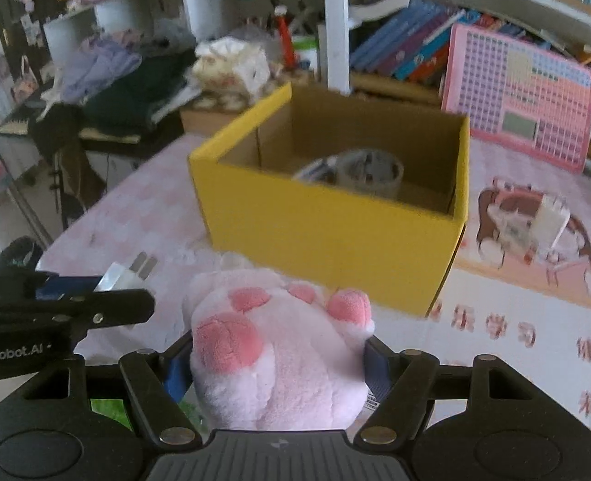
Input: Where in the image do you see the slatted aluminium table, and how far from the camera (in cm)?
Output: I'd need a view that shows the slatted aluminium table, and this one doesn't.
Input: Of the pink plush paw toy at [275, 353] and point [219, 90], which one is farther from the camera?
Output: Point [219, 90].
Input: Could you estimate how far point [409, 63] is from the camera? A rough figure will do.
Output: 63 cm.
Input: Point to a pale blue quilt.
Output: I don't see a pale blue quilt.
